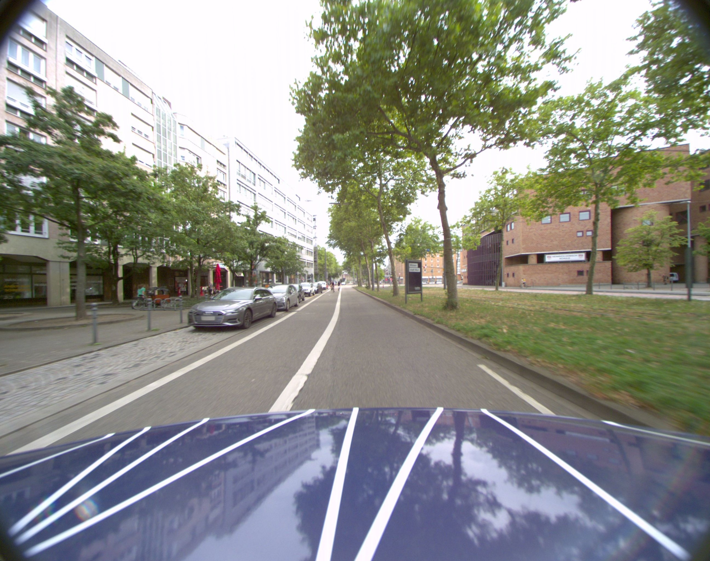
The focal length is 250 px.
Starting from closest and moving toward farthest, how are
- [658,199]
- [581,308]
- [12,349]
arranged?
[12,349] < [581,308] < [658,199]

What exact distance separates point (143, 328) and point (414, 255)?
50.5m

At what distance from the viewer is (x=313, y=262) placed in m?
72.3

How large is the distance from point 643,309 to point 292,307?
17366mm

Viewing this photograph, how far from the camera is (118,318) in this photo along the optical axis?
37.7 feet

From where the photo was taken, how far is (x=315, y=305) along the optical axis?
1881 centimetres

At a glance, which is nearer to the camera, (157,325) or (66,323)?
(157,325)

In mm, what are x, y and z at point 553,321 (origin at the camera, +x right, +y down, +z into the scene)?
(6451, 1233, 8151)

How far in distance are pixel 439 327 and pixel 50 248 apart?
2570 centimetres

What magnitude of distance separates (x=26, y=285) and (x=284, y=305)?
66.1ft

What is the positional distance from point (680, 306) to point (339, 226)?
26455 mm

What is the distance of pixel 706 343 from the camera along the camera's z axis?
17.6 feet

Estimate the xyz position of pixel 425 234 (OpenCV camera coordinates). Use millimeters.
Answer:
(13684, -9697, 49578)

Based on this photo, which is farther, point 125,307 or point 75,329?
point 125,307

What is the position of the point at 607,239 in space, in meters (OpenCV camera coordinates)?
(40.62, -7.07, 40.39)

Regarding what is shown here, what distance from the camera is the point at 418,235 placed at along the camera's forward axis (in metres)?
51.1

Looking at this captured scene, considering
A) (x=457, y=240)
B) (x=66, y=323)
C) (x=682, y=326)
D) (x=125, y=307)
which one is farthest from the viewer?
(x=457, y=240)

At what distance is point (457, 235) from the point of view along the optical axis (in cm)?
3673

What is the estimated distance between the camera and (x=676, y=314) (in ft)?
31.3

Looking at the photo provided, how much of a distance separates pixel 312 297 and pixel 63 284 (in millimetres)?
18705

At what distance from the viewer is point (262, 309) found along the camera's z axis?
33.5 feet

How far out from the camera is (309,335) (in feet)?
26.5
